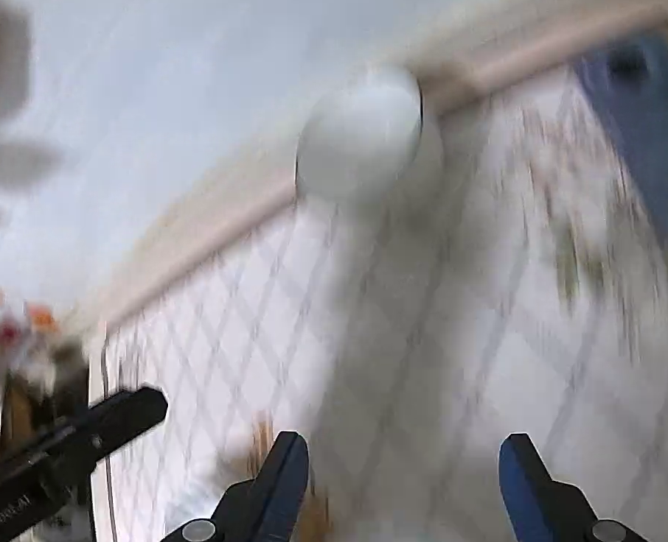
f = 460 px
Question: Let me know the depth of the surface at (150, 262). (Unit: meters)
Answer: 0.619 meters

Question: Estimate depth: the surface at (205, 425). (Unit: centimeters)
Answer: 45.2 centimeters

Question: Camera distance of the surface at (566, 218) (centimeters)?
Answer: 25.5 centimeters

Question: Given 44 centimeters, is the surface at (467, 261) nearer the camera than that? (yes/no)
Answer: Yes

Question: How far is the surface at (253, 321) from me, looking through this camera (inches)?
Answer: 17.1 inches

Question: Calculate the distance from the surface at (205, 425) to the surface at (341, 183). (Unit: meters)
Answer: 0.293 meters

